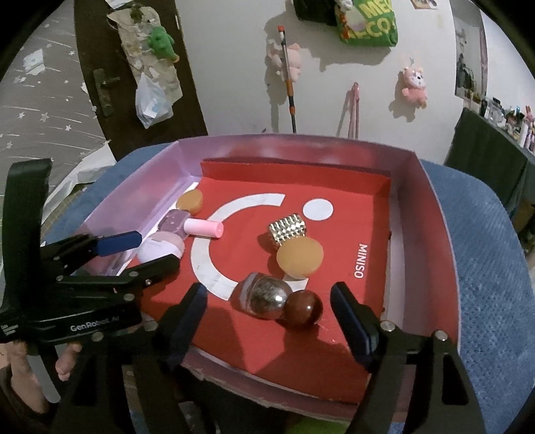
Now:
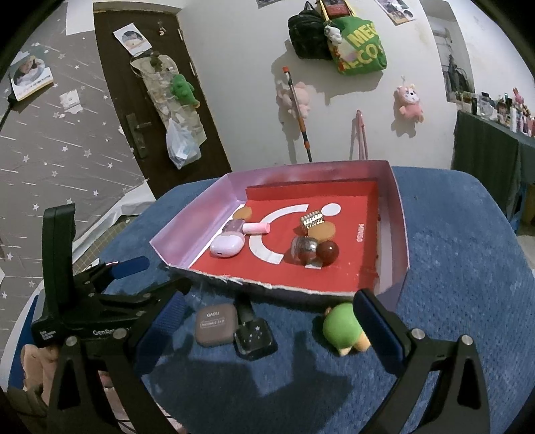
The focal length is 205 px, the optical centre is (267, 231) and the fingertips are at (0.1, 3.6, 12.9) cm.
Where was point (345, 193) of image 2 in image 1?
[341, 185]
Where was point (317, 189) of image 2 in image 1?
[300, 173]
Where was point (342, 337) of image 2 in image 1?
out of view
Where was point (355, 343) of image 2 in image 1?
out of view
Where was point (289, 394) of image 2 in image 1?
out of view
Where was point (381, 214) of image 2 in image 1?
[391, 227]
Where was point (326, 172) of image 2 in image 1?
[315, 150]
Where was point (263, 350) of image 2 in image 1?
out of view
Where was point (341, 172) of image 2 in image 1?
[336, 154]
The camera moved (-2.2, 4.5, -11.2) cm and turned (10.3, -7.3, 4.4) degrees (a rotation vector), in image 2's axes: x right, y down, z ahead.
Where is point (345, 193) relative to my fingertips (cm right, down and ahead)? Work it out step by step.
Same point in image 1: (341, 185)
Lens distortion: too large to triangulate
Estimated depth: about 32.5 cm
Right of the camera: about 13.2 cm
Down from the camera: about -6.5 cm
Offset = (right, down, depth) - fingertips = (13.2, -6.5, 32.5) - (0.1, 3.6, 12.9) = (13.1, -10.1, 19.6) cm
Between the fingers? no
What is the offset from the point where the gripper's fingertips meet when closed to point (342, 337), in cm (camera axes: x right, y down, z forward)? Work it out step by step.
Same point in image 1: out of view, so can't triangulate
Estimated depth: about 13.8 cm
Right of the camera: about 5.8 cm
Down from the camera: about 8.2 cm
Offset = (right, down, depth) - fingertips = (5.8, 8.2, 13.8) - (0.1, 3.6, 12.9) = (5.7, 4.6, 0.9) cm
Between the fingers? no
